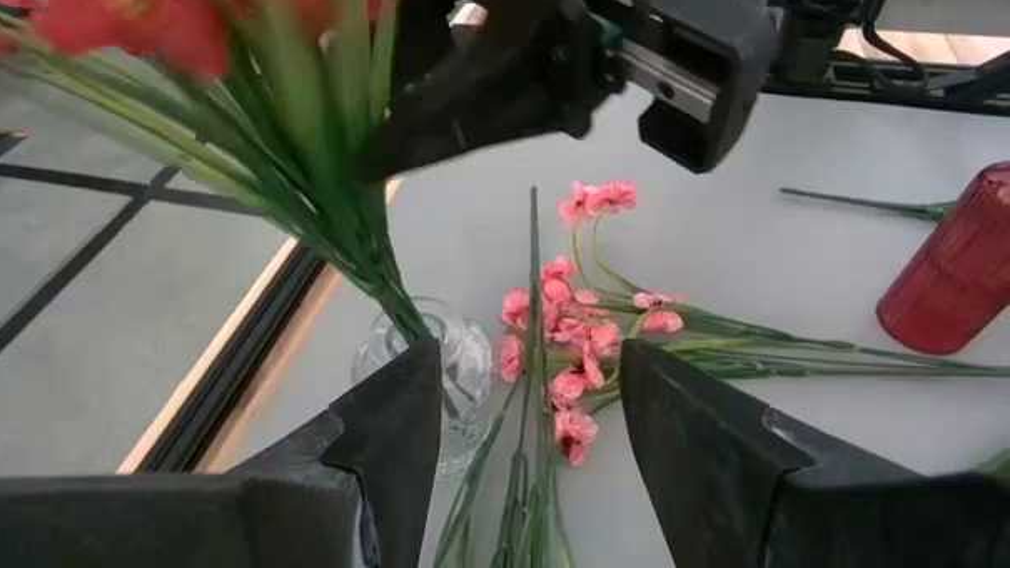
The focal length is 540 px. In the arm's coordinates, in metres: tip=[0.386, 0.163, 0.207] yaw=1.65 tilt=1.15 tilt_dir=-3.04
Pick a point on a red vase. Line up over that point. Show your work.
Red vase: pixel (945, 299)
Going straight down, the gripper lands: below the picture
Error right in the picture ≈ 0.255 m
Error up in the picture ≈ 0.148 m
Picture right, in the arm's axes = (cos(yaw), sin(yaw)) = (cos(1.65), sin(1.65)) = (-0.079, 0.997)
Picture up, in the arm's axes = (-sin(yaw), cos(yaw)) = (-0.997, -0.079)
Move = error right × picture right + error up × picture up = 0.255 × (-0.079, 0.997) + 0.148 × (-0.997, -0.079) = (-0.168, 0.243) m
Goal = tip + move = (0.386, 0.163) + (-0.168, 0.243) = (0.218, 0.406) m
Distance to move = √((-0.168)² + 0.243²) = 0.295 m
Lined up before the move (within 0.02 m)? 0.295 ≥ 0.02, so no
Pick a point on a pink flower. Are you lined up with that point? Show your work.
Pink flower: pixel (573, 425)
Going straight down, the gripper lands: below the picture
Error right in the picture ≈ 0.032 m
Error up in the picture ≈ 0.095 m
Picture right, in the arm's axes = (cos(yaw), sin(yaw)) = (cos(1.65), sin(1.65)) = (-0.079, 0.997)
Picture up, in the arm's axes = (-sin(yaw), cos(yaw)) = (-0.997, -0.079)
Move = error right × picture right + error up × picture up = 0.032 × (-0.079, 0.997) + 0.095 × (-0.997, -0.079) = (-0.097, 0.024) m
Goal = tip + move = (0.386, 0.163) + (-0.097, 0.024) = (0.289, 0.187) m
Distance to move = √((-0.097)² + 0.024²) = 0.100 m
Lined up (within 0.02 m)? 0.100 ≥ 0.02, so no
